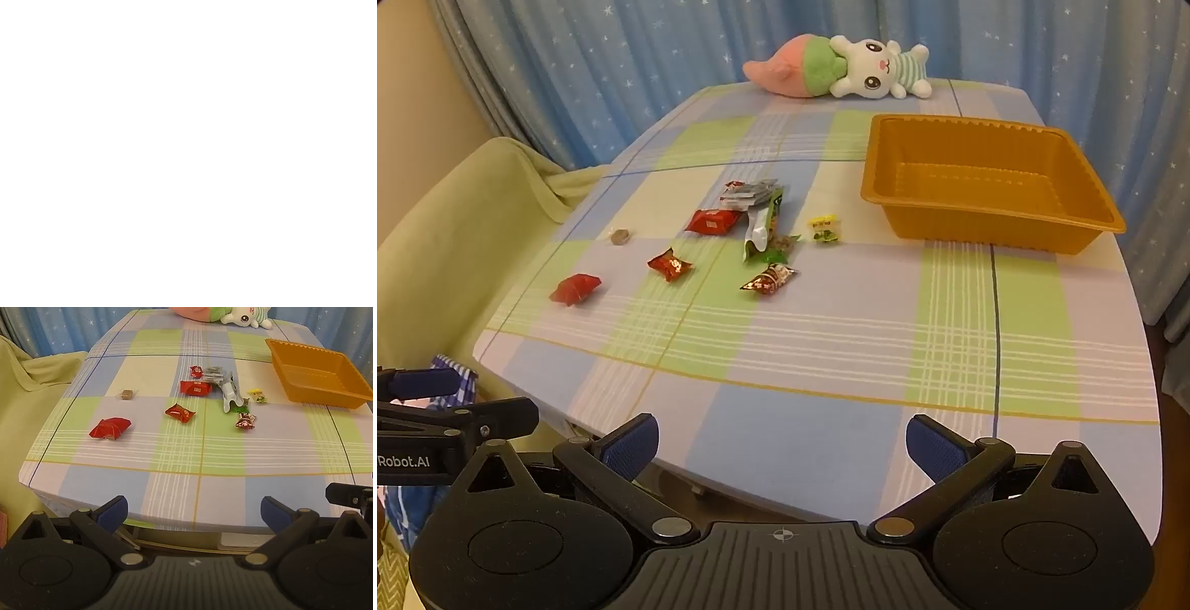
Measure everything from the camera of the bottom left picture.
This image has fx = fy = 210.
Measured from the camera, the silver-green pouch at (x=241, y=408) is 16 inches away.
Checking the red bar at (x=194, y=387) against the red packet at (x=110, y=427), the one with less depth is the red packet.
Measured from the camera, the empty orange tray at (x=355, y=376) is 16 inches away.
Between the checked table at (x=200, y=460) and the red candy at (x=180, y=412), the distance is 4 inches.
By my estimate, the brown candy at (x=126, y=394) is 17 inches from the camera.
Looking through the camera, the yellow candy at (x=258, y=396) is about 16 inches away.
The z-distance from the camera to the checked table at (x=200, y=460) is 14 inches.
